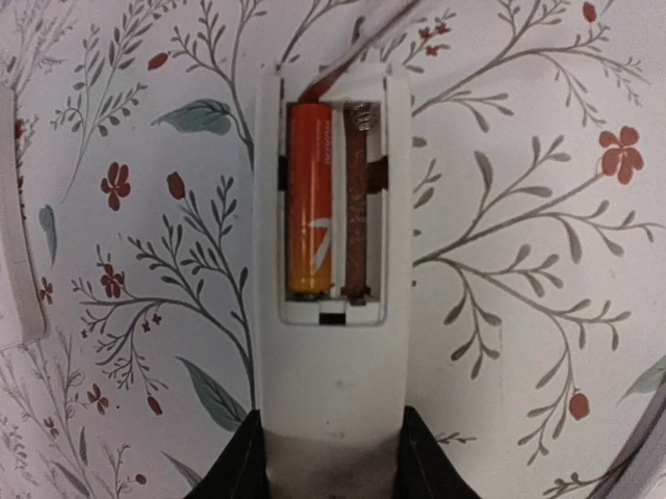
1. Along whichever side is longest, how long is the battery seen at (310, 182), in mm?
44 millimeters
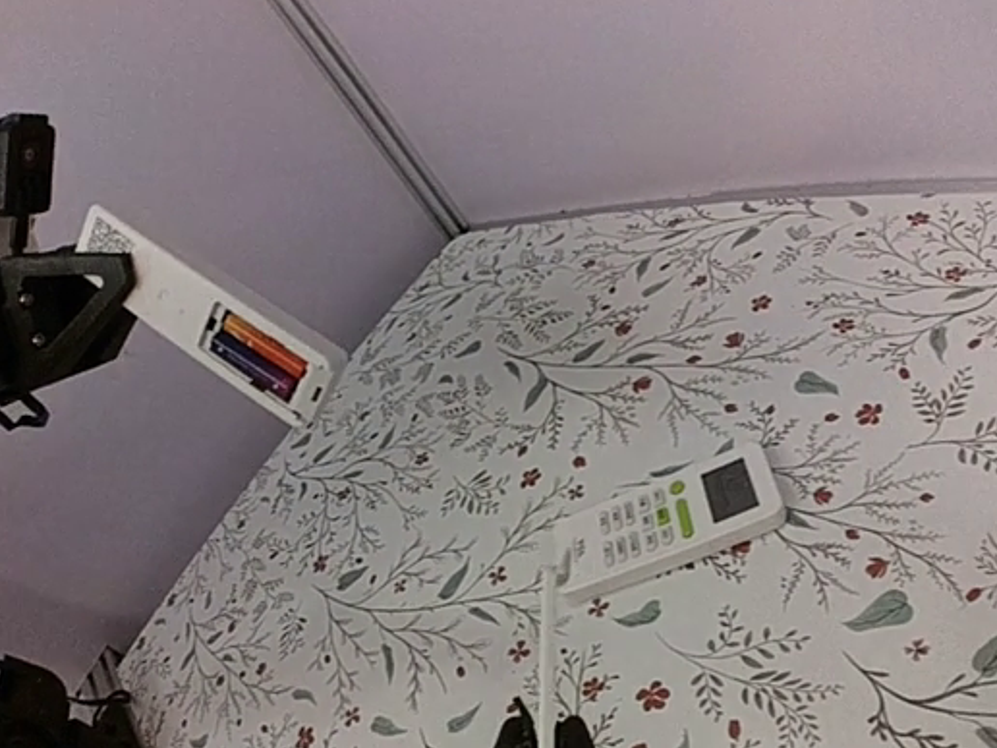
2. Along whichever side is longest, how long is the slim white remote seen at (719, 503), in mm?
129 millimeters
